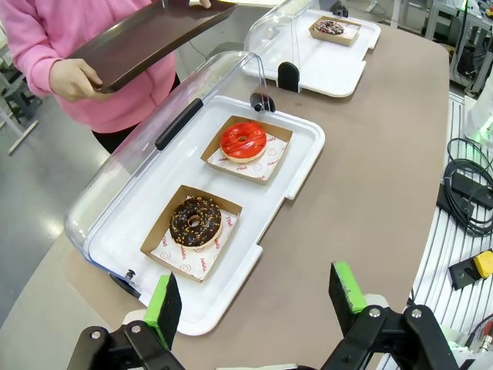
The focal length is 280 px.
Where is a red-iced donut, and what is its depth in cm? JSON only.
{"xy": [243, 142], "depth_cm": 53.1}
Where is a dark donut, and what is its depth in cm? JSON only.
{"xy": [197, 208], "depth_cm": 47.1}
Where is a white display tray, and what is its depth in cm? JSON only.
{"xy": [115, 239], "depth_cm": 49.6}
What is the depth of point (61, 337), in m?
1.202
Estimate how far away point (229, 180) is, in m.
0.527
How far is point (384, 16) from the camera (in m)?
2.335
